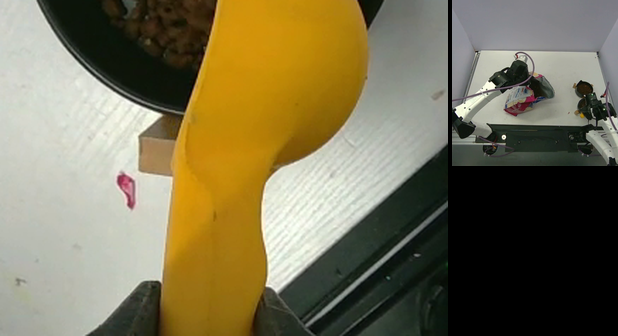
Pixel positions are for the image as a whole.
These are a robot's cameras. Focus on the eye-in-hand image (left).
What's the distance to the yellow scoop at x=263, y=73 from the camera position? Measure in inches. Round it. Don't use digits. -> five inches
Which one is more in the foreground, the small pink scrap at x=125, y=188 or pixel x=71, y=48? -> pixel x=71, y=48
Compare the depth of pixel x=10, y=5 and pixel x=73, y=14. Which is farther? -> pixel x=10, y=5
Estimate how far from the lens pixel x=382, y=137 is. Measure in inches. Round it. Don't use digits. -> ten inches
